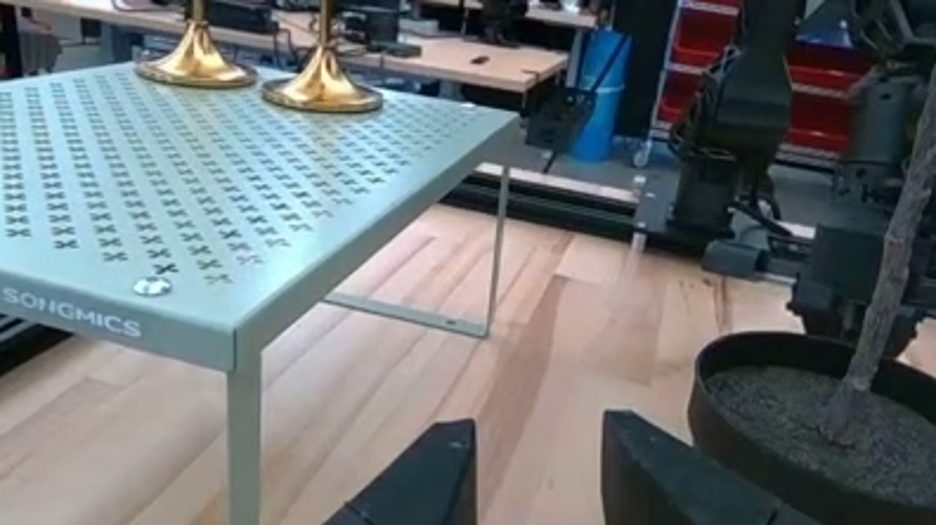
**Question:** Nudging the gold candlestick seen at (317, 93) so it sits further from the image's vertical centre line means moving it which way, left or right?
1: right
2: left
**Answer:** 2

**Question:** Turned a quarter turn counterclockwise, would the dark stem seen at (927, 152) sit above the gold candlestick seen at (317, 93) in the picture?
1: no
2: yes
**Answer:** 2

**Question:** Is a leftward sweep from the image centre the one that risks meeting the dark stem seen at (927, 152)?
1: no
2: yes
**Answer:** 1

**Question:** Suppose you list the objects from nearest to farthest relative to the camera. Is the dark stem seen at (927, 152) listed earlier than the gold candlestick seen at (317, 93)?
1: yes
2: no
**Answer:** 1

